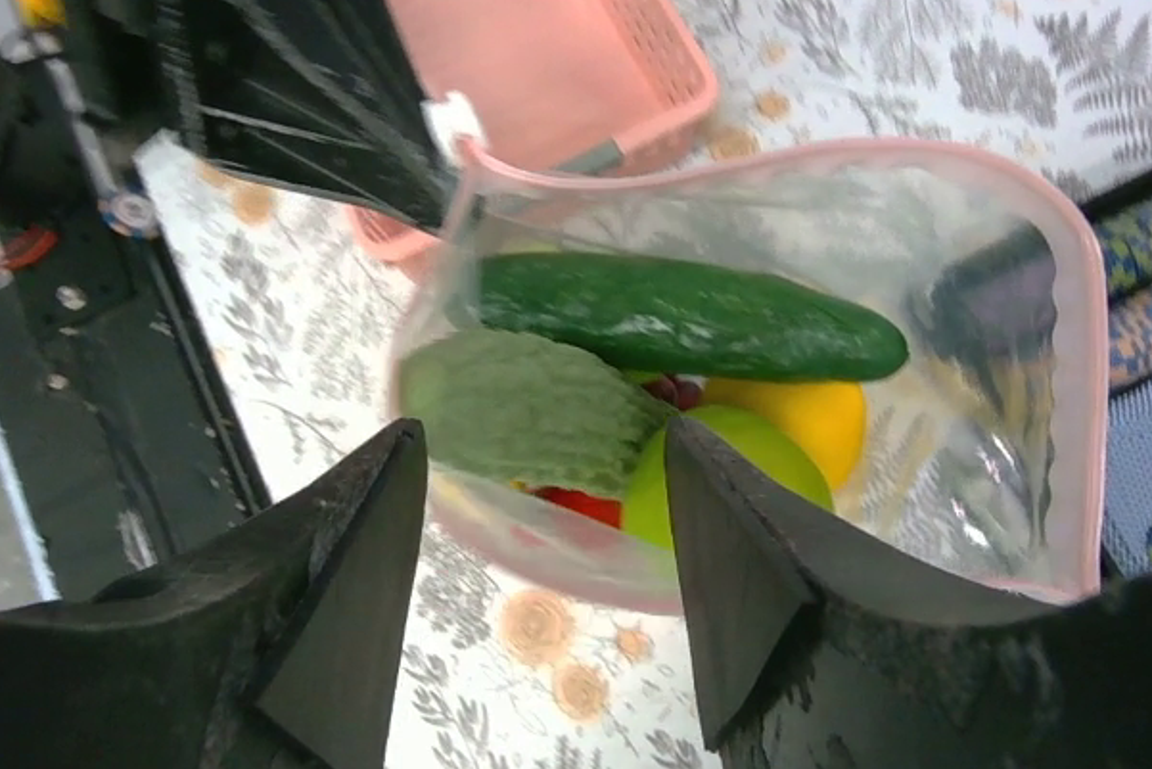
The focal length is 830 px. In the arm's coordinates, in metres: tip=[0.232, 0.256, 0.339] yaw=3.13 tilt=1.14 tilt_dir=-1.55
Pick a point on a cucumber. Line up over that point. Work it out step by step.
Cucumber: pixel (662, 315)
Going straight down, the gripper lands at: (572, 476)
Offset right in the image ≈ 0.025 m
Offset up in the image ≈ 0.044 m
Image right, in the arm's axes = (cos(yaw), sin(yaw)) = (cos(3.13), sin(3.13)) = (-1.000, 0.012)
Image up, in the arm's axes = (-sin(yaw), cos(yaw)) = (-0.012, -1.000)
Move = offset right · image right + offset up · image up = 0.025 · (-1.000, 0.012) + 0.044 · (-0.012, -1.000) = (-0.026, -0.044) m
New position = tip + move = (0.232, 0.256) + (-0.026, -0.044) = (0.206, 0.212) m
Distance to move = √((-0.026)² + (-0.044)²) = 0.051 m
Lined up before the move (within 0.02 m)? 0.051 ≥ 0.02, so no
